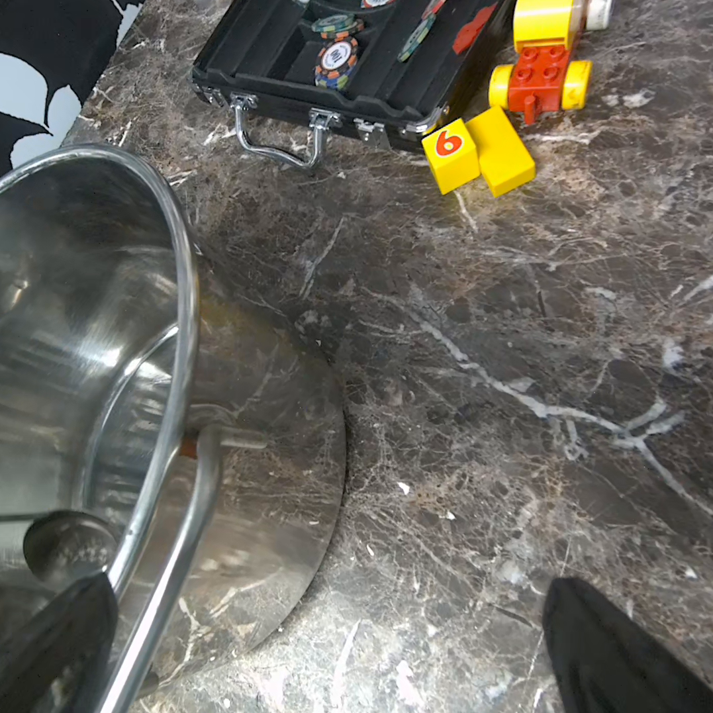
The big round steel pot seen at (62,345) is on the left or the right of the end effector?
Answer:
Left.
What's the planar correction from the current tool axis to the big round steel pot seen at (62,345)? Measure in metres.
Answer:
0.190 metres to the left, 0.057 metres down.
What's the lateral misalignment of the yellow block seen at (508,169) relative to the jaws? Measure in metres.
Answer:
0.121 metres to the right.
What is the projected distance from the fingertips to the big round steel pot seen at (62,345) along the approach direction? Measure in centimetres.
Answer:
22.2 centimetres.
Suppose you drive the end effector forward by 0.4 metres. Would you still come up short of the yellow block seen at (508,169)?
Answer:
No.
